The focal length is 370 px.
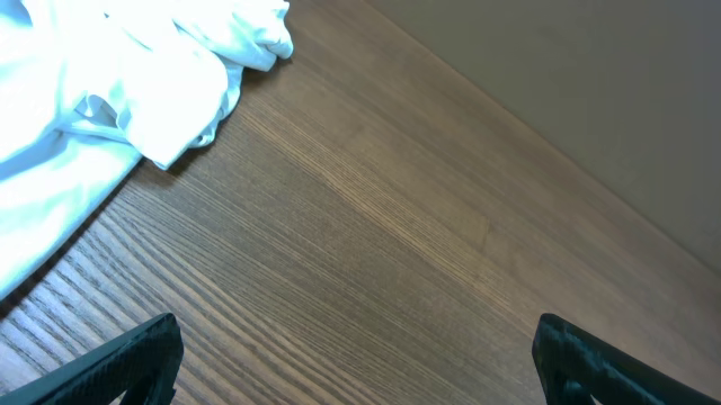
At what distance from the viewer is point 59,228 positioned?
179 mm

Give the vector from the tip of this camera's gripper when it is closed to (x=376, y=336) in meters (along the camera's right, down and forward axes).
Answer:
(0.011, 0.054, 0.146)

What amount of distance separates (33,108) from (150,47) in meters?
0.092

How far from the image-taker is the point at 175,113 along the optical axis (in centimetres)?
23.7

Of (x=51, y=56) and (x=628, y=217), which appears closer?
(x=51, y=56)

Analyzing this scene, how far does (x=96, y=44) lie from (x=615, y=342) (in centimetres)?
50.1

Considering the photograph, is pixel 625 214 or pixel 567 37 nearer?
pixel 567 37

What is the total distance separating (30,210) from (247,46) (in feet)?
0.619

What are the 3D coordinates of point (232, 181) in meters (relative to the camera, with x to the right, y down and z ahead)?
(-0.091, -0.016, 0.258)

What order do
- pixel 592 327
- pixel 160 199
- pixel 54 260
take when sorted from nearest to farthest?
pixel 54 260 → pixel 160 199 → pixel 592 327

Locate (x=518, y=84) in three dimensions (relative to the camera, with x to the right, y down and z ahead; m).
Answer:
(0.239, -0.180, 0.551)

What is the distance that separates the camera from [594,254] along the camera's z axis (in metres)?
0.443

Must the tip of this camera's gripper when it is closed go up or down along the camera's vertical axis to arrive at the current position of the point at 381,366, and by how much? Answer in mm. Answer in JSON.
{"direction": "down", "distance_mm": 69}

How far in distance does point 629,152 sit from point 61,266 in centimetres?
66.8

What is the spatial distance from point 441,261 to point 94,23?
305mm

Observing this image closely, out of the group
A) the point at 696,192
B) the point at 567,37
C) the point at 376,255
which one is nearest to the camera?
the point at 376,255

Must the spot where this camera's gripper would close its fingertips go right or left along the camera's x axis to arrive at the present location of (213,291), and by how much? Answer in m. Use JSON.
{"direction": "left", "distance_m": 0.084}

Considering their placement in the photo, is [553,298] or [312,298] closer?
[312,298]

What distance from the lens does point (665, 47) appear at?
449mm

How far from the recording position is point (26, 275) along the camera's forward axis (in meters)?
0.166

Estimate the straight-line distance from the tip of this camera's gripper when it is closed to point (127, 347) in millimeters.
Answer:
52

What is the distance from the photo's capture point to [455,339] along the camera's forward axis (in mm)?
271

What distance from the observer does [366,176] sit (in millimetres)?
329

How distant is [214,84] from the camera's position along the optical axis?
265 mm

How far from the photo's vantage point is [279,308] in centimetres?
22.2

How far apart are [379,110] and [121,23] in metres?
0.239

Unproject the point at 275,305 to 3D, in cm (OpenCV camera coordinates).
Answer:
(-5.2, 6.2, 22.2)
